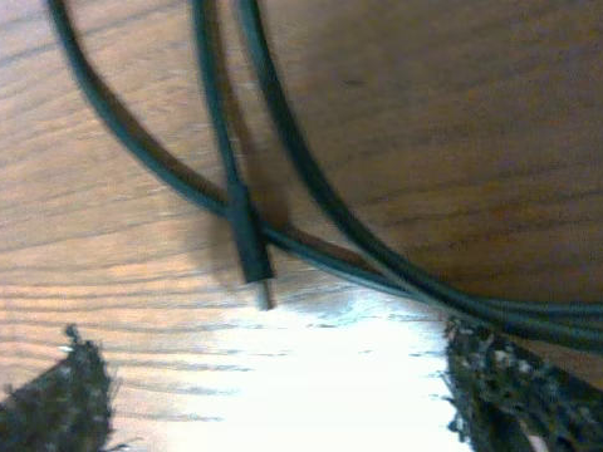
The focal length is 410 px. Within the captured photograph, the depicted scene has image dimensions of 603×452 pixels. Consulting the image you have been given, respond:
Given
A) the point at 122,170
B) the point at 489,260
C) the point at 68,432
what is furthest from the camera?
the point at 122,170

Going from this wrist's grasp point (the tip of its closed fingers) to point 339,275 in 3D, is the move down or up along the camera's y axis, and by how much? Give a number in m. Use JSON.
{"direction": "up", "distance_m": 0.021}

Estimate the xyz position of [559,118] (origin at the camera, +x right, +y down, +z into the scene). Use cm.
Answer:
(5.4, -2.3, 9.0)

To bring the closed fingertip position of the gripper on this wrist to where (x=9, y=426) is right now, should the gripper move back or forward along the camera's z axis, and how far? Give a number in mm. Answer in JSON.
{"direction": "back", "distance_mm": 36}

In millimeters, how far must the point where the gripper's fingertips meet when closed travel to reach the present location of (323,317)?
26

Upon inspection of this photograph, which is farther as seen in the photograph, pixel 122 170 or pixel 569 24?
pixel 122 170

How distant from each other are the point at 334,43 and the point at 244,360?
93 millimetres

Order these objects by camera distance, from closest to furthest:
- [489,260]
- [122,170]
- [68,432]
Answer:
[68,432] → [489,260] → [122,170]

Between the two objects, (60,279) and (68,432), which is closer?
(68,432)

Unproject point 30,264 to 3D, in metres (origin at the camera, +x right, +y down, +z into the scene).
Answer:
(-0.105, 0.015, 0.149)

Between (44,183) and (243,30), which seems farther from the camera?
(44,183)

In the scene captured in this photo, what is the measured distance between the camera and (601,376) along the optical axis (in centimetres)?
9.5

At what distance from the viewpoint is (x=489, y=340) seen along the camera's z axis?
0.099 metres

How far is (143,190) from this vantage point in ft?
0.414

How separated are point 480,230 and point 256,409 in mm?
83

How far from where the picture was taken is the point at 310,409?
0.119m

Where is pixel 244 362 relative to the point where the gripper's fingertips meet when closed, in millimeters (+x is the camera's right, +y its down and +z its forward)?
(-9, 7, 30)

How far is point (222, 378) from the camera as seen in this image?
128mm

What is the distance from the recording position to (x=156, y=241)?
12.7 centimetres

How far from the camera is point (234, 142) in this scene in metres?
0.114

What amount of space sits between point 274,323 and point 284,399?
0.93 inches

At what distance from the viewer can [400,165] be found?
0.332 ft

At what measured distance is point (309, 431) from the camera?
119 millimetres

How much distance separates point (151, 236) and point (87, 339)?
53mm

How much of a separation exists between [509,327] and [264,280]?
0.202ft

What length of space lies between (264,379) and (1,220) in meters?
0.121

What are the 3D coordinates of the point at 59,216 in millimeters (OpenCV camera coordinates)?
(-87, -3, 139)
